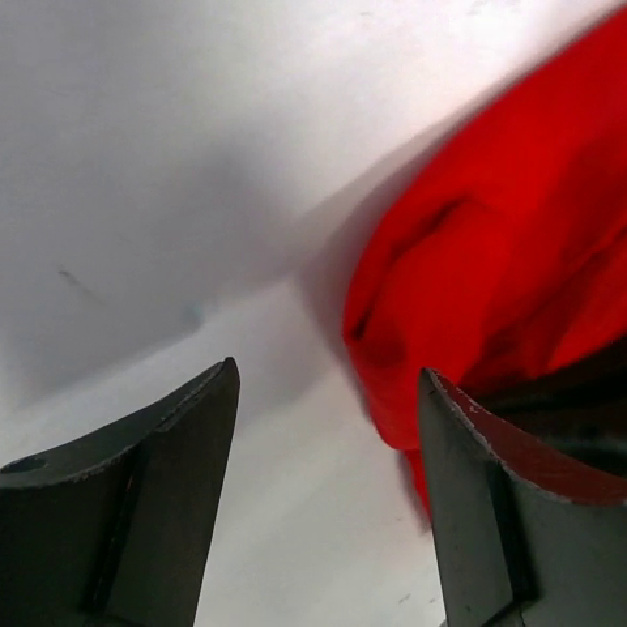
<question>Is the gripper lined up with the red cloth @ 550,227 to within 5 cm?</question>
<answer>Nope</answer>
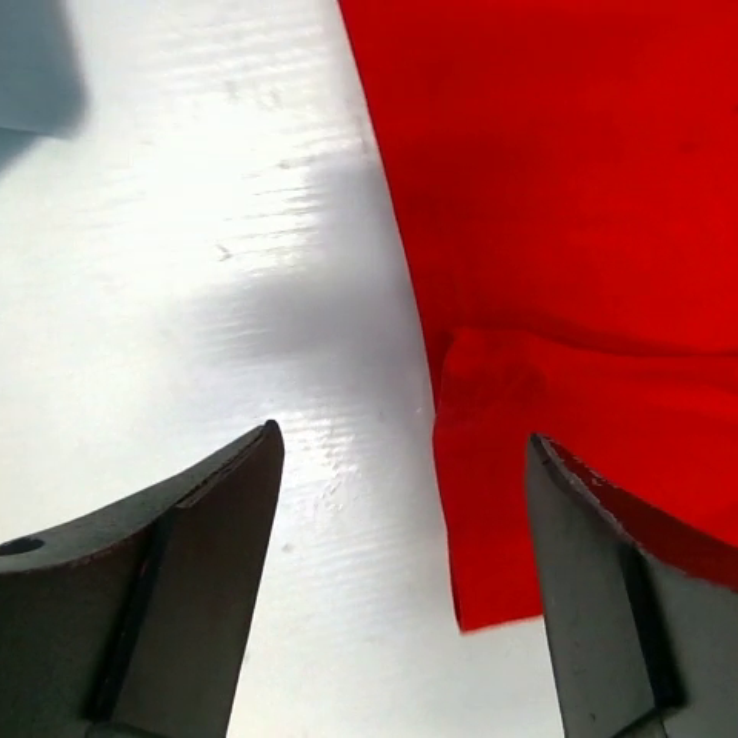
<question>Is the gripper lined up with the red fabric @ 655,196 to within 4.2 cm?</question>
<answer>Nope</answer>
